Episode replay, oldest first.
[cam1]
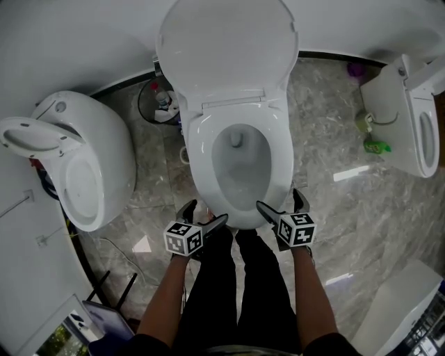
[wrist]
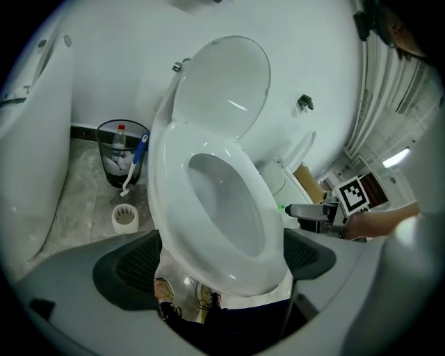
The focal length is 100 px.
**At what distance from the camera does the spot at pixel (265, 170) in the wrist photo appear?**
Estimated at 110.7cm.

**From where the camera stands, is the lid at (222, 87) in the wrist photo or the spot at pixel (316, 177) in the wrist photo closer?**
The lid at (222, 87) in the wrist photo is nearer.

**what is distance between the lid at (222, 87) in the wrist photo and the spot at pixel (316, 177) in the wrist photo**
About 525.6cm apart.

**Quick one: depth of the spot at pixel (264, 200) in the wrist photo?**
I'd estimate 31.5cm.

